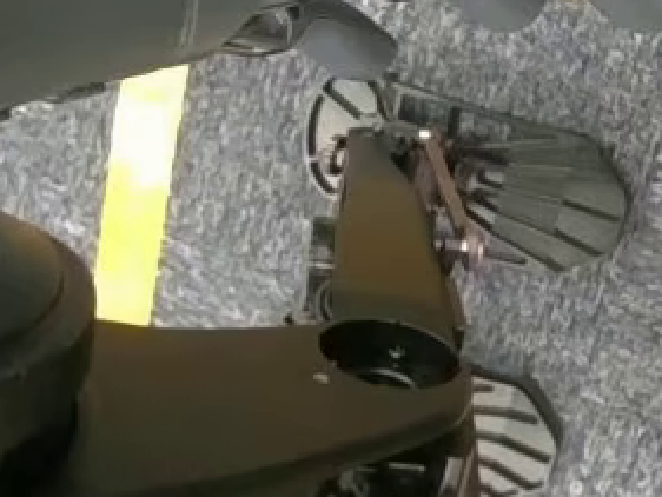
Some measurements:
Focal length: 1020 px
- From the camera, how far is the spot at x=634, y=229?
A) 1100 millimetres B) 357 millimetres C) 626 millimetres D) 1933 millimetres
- C
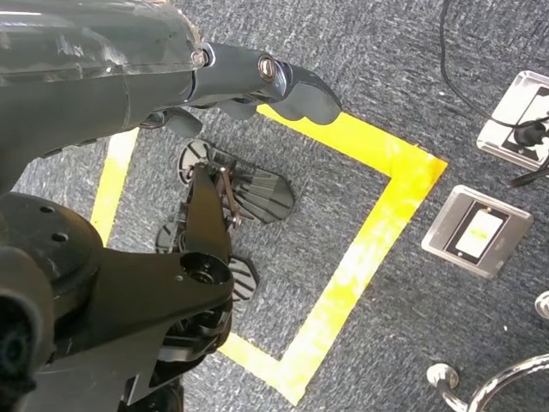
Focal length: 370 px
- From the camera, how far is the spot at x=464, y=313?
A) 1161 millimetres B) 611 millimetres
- B
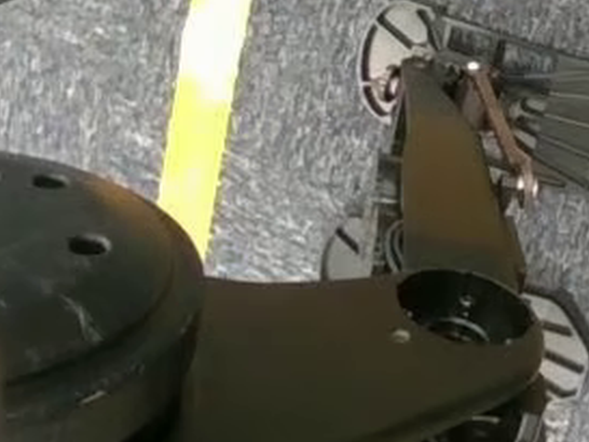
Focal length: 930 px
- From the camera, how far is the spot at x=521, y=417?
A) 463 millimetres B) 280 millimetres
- B
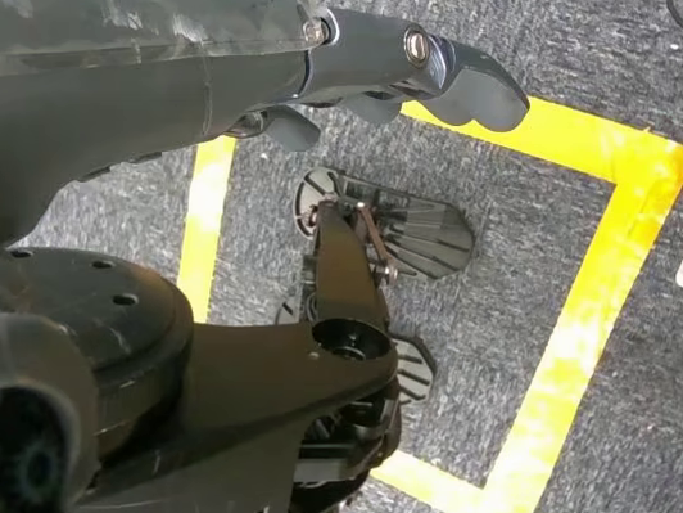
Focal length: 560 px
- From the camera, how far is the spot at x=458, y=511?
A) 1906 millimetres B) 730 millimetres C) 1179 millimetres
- B
